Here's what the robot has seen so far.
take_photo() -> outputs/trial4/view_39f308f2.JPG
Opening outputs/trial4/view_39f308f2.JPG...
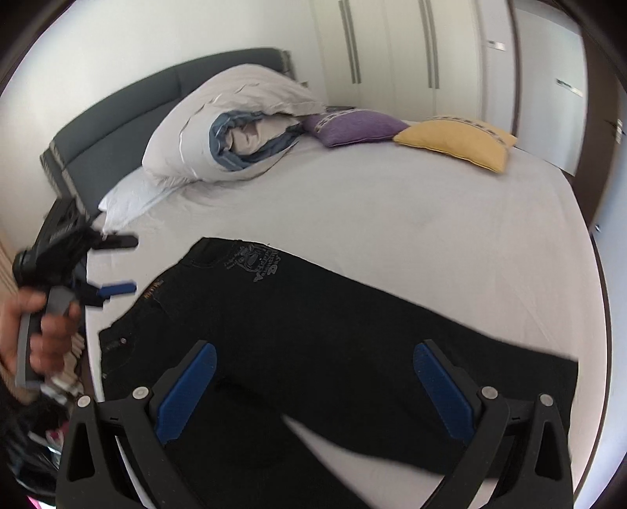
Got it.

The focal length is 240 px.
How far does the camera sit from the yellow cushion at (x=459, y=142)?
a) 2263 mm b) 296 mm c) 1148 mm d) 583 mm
d)
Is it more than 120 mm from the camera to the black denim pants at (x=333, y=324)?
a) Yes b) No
a)
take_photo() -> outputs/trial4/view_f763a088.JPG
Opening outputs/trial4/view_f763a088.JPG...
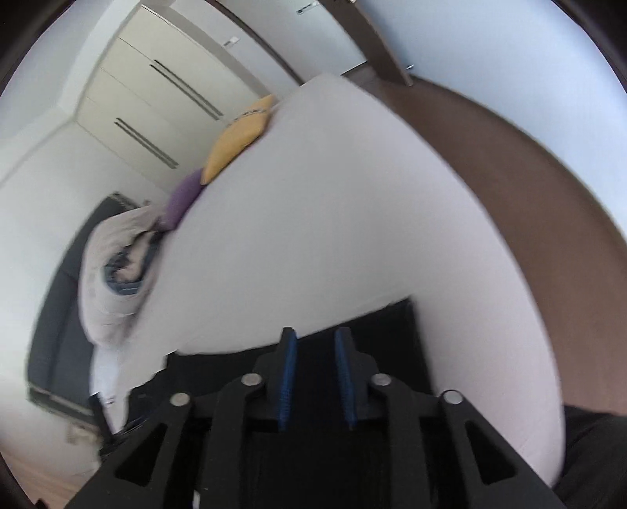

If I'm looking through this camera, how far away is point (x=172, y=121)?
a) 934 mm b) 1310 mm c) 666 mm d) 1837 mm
d)
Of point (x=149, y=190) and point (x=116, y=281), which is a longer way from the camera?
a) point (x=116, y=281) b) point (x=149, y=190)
b)
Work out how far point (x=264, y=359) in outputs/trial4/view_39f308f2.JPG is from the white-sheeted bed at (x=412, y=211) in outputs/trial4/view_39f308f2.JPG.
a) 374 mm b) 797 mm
a)
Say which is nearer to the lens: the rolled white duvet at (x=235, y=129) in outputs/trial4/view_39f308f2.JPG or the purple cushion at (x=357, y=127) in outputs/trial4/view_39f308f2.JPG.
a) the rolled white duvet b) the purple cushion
a)
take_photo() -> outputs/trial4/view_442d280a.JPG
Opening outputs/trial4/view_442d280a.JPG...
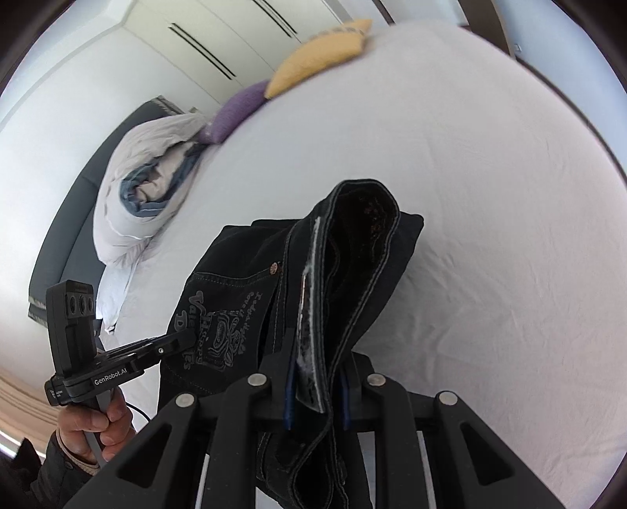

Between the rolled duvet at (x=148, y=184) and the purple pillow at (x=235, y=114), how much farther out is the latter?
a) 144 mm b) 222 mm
a)
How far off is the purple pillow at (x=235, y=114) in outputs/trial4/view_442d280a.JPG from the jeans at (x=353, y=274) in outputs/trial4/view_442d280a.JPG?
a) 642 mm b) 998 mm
b)
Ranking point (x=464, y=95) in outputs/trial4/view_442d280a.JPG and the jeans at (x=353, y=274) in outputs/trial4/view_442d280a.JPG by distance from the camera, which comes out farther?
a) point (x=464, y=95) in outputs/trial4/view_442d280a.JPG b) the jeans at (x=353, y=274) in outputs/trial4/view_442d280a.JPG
a)
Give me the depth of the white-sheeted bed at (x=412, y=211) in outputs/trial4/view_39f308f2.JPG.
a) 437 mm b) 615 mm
a)
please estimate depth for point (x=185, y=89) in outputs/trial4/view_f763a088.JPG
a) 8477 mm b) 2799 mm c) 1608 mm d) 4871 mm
c)
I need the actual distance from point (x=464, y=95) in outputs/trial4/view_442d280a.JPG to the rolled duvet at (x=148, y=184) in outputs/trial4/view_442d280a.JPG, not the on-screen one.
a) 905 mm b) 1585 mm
a)
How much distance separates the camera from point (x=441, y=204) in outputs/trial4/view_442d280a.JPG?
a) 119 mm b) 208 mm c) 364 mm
b)
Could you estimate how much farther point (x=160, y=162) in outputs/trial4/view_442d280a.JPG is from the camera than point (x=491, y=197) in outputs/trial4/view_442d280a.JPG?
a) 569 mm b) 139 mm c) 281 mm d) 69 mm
a)
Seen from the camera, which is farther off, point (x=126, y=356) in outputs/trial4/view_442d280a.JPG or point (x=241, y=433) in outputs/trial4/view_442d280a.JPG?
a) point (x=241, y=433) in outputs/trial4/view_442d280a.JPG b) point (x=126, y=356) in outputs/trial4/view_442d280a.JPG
b)
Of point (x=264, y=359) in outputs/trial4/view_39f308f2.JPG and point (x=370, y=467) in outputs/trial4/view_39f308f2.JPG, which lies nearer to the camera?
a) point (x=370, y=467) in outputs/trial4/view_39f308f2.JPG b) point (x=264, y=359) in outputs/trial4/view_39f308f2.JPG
a)
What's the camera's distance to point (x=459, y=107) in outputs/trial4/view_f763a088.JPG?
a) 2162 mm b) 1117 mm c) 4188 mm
b)
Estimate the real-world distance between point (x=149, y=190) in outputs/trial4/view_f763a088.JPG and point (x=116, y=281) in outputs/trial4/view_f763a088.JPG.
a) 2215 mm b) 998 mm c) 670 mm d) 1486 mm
a)
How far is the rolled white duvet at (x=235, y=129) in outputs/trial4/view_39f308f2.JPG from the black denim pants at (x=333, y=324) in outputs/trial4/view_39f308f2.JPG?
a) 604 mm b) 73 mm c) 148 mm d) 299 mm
a)
